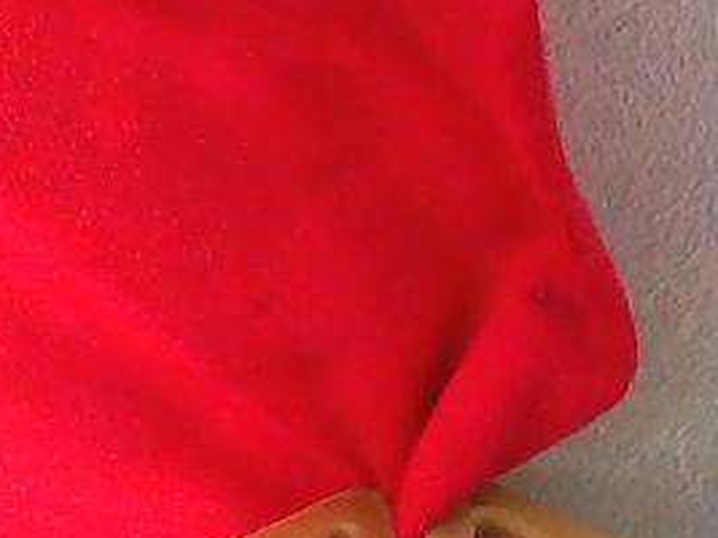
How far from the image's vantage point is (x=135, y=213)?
86 mm

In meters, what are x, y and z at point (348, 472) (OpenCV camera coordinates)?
(-0.001, 0.017, 0.094)

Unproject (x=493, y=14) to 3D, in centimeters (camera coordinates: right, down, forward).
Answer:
(0.9, -1.8, 7.2)

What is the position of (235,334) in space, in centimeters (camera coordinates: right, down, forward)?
(-1.0, 0.5, 8.9)

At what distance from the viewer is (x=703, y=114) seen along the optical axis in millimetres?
75

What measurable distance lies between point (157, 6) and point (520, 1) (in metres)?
0.027

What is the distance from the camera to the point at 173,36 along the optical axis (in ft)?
0.260

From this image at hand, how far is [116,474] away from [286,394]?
0.019 m

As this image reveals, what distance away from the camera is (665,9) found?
0.072 metres

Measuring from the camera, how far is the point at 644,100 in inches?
2.97

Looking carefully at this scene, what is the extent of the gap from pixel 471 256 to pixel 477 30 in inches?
0.73

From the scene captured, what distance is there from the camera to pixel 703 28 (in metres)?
0.072

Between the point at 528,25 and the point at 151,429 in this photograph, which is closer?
the point at 528,25

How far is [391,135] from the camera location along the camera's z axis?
0.262ft

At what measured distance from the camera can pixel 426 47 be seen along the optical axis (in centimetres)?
7.5

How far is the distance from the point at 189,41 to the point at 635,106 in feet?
0.110

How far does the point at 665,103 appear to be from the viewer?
0.075 meters

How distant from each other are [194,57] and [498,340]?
0.105 ft

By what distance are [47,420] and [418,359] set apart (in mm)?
34
